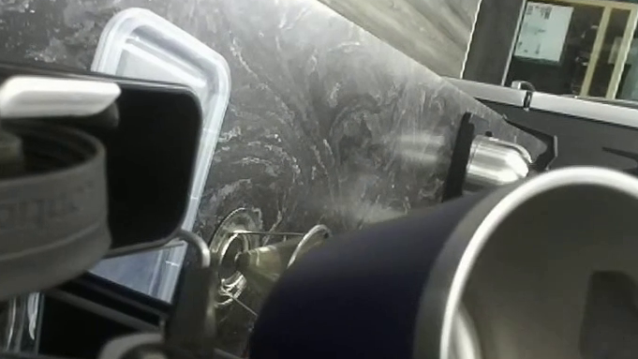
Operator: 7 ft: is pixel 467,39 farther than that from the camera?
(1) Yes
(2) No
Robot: (1) Yes
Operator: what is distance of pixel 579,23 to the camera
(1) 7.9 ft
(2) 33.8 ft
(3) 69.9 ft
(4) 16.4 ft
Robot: (4) 16.4 ft
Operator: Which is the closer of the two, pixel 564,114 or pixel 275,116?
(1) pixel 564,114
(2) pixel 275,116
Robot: (2) pixel 275,116
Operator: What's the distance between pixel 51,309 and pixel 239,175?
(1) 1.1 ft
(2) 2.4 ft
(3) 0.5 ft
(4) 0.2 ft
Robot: (1) 1.1 ft
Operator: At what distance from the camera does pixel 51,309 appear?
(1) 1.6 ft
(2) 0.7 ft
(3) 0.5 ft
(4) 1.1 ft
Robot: (4) 1.1 ft
